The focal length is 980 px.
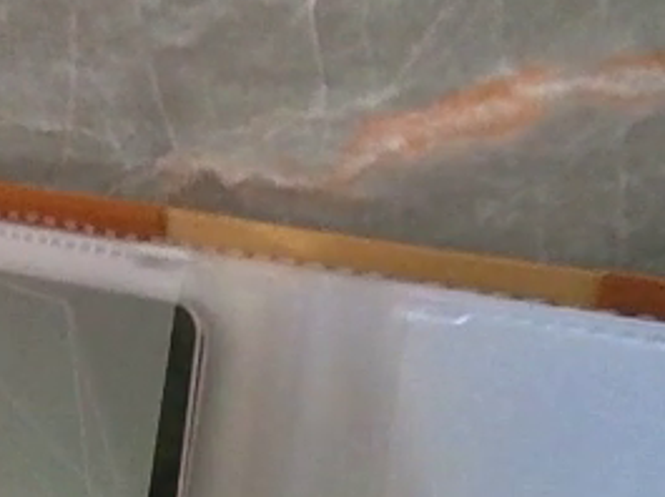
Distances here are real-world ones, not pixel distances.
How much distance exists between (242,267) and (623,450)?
0.136 ft

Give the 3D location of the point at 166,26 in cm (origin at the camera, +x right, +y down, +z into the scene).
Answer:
(-2.0, -2.6, 11.5)

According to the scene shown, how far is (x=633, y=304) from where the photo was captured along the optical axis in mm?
94

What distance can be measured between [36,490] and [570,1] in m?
0.079

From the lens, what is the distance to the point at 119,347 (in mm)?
110

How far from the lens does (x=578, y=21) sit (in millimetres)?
98

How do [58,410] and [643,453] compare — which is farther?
[58,410]

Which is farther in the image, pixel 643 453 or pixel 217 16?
pixel 217 16

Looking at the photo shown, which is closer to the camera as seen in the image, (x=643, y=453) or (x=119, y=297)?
(x=643, y=453)

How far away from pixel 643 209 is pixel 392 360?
0.087 feet

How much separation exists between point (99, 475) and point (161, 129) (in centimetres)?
4.1

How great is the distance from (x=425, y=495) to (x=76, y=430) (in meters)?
0.041

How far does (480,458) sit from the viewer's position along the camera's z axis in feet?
0.308

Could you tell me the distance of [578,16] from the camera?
98mm

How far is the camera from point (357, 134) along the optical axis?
0.347ft

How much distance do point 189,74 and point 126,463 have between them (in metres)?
0.045

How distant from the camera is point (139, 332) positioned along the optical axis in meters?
0.109

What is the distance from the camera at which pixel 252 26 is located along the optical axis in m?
0.111

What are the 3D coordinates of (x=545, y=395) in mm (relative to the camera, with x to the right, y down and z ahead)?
(19, 13, 93)

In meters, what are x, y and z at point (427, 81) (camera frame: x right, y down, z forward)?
(0.009, -0.017, 0.103)

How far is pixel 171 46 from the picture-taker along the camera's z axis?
11.4 cm
